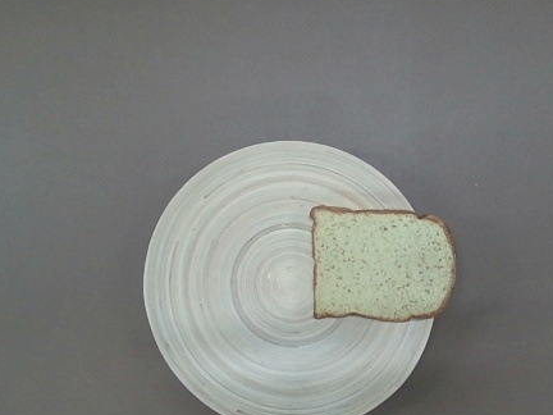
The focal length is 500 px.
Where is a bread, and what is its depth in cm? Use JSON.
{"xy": [383, 263], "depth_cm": 48.4}
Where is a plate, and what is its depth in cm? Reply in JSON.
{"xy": [238, 333], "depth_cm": 53.3}
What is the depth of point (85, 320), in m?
0.554
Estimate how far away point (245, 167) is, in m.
0.499
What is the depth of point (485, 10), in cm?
50.7
